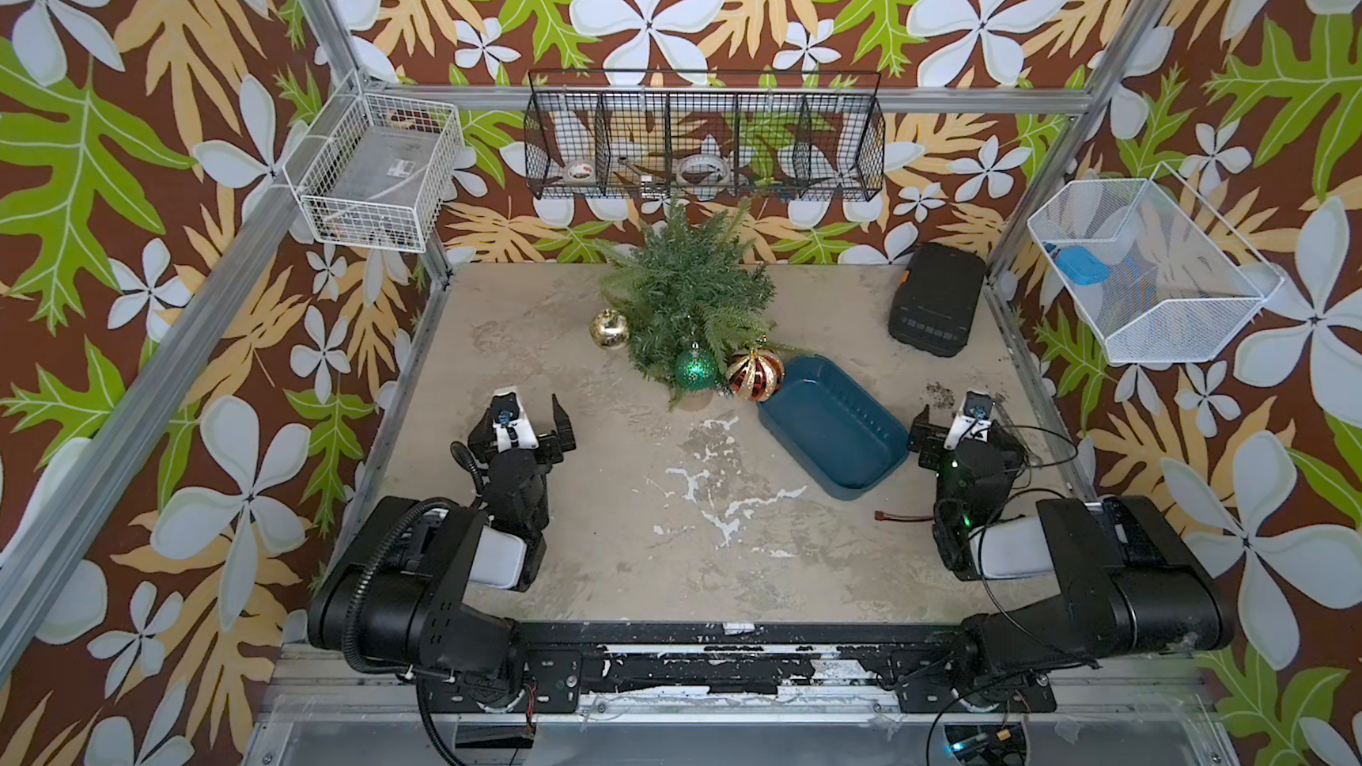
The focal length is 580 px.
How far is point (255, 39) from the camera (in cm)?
73.2
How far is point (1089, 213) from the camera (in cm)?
98.6
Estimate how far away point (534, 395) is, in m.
1.04
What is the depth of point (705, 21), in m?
0.87
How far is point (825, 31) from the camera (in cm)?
88.7
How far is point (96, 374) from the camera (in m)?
0.53
